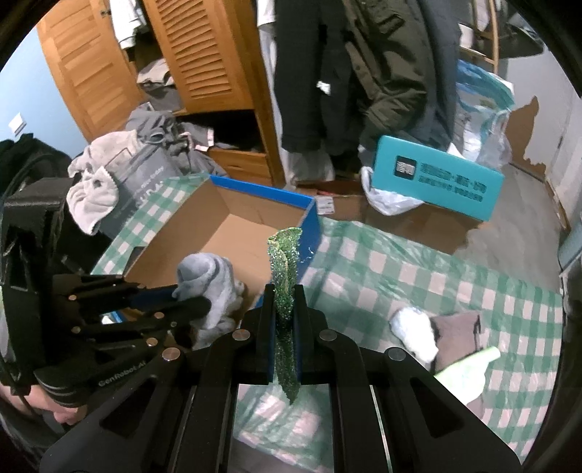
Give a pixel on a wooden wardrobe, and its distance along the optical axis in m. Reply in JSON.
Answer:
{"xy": [204, 54], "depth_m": 0.555}

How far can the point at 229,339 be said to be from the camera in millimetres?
76

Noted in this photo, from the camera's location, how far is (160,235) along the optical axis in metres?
0.347

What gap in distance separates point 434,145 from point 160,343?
1.966 ft

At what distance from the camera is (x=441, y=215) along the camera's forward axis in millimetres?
478

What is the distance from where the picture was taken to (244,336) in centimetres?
7.8

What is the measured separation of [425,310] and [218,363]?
0.345 metres

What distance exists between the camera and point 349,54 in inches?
15.95

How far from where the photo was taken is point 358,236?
0.371 metres

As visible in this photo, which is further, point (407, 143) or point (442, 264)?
point (407, 143)

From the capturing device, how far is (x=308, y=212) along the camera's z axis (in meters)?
0.293

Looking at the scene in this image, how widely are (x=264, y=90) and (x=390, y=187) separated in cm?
54.7

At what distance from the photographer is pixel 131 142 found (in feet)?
2.095

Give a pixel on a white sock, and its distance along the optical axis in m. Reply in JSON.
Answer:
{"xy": [414, 331], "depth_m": 0.247}

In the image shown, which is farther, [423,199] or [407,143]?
[423,199]

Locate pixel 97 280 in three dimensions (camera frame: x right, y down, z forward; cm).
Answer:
(-15.5, 3.8, 13.8)

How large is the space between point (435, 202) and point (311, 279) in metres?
0.372

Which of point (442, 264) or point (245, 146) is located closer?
point (442, 264)

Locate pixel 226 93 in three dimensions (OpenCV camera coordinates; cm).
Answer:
(-19.7, -51.0, 67.3)
